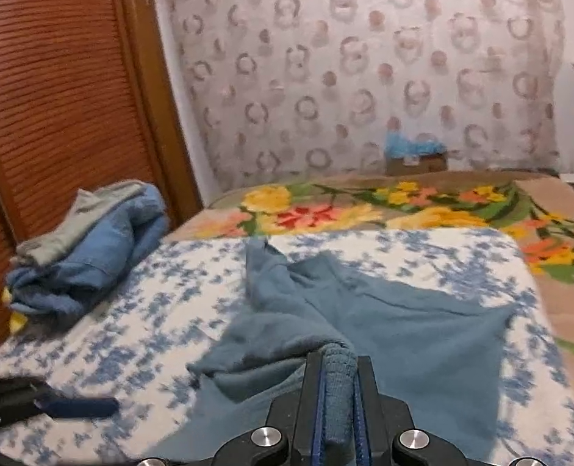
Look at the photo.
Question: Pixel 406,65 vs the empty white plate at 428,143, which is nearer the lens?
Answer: I can't see the empty white plate here.

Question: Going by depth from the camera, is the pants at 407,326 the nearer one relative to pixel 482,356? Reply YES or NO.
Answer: NO

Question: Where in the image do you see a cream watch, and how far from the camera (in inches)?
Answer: The camera can't see the cream watch from here.

